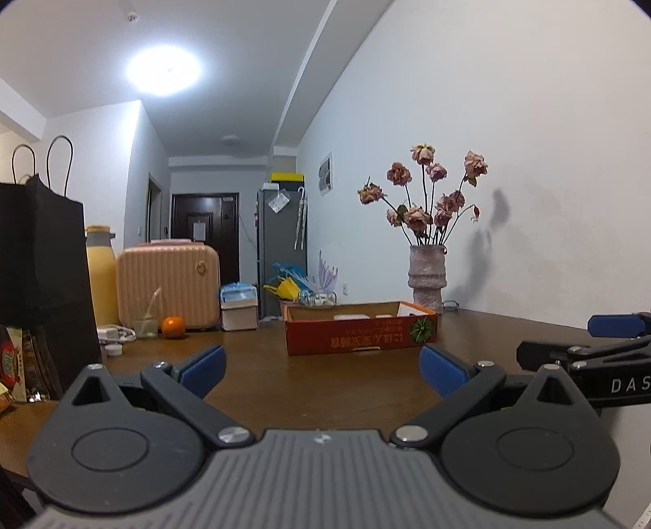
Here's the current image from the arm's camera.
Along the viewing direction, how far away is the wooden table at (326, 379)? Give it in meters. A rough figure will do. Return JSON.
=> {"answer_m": 0.5}
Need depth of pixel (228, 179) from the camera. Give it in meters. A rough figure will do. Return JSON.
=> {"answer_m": 4.8}
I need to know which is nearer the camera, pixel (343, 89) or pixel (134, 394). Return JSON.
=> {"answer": "pixel (134, 394)"}
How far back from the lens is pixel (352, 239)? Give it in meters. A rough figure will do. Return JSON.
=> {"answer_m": 2.2}
